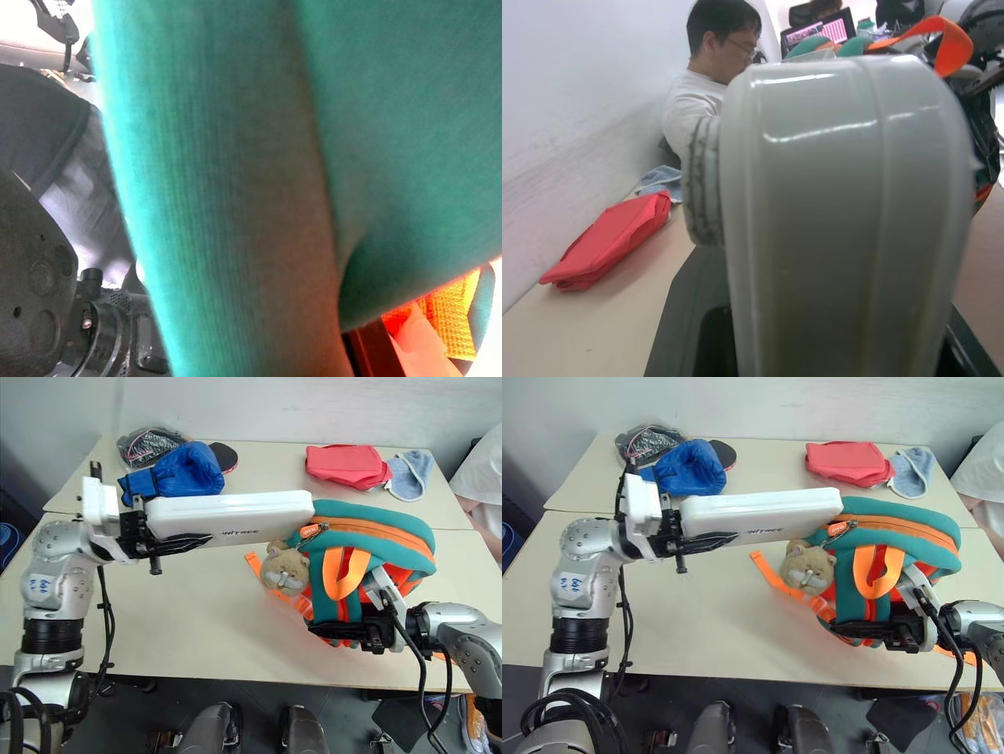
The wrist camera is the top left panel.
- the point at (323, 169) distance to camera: 0.060 meters
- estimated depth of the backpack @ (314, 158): 0.059 meters
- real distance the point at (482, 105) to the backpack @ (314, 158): 0.032 meters
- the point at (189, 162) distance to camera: 0.053 meters
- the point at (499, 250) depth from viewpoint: 0.063 meters
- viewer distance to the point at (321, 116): 0.059 meters
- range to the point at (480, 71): 0.055 meters
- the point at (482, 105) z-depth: 0.056 meters
